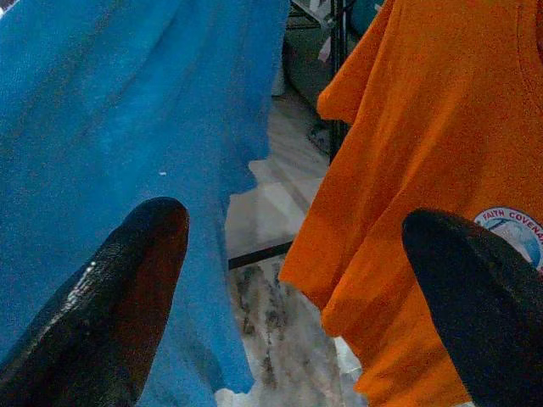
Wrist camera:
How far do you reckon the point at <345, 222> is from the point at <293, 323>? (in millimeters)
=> 384
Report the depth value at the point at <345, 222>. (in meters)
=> 0.540
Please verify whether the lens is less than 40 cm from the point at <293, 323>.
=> No.
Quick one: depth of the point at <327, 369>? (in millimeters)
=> 762
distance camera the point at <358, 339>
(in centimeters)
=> 57.5
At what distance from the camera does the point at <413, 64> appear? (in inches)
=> 14.1
